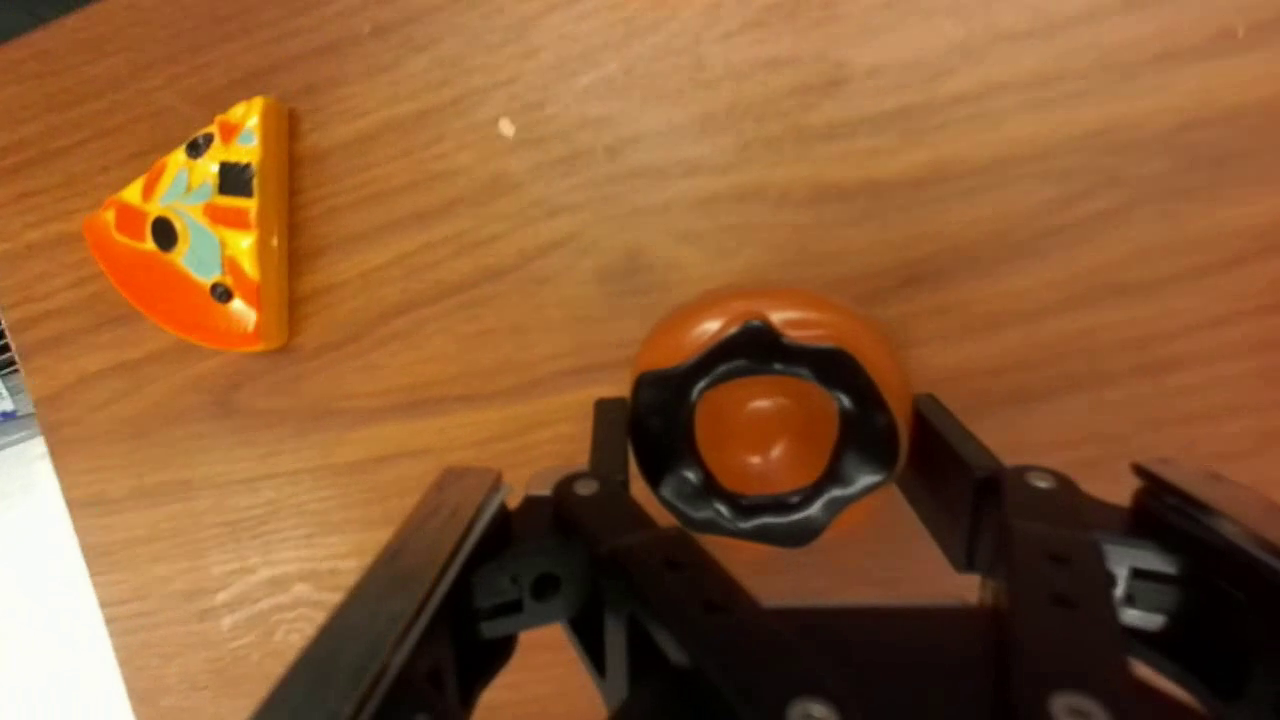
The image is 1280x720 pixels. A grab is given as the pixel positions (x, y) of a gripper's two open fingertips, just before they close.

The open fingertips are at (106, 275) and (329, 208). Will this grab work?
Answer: Yes

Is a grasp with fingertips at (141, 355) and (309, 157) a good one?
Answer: No

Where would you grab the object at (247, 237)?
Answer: [[163, 119], [276, 398]]

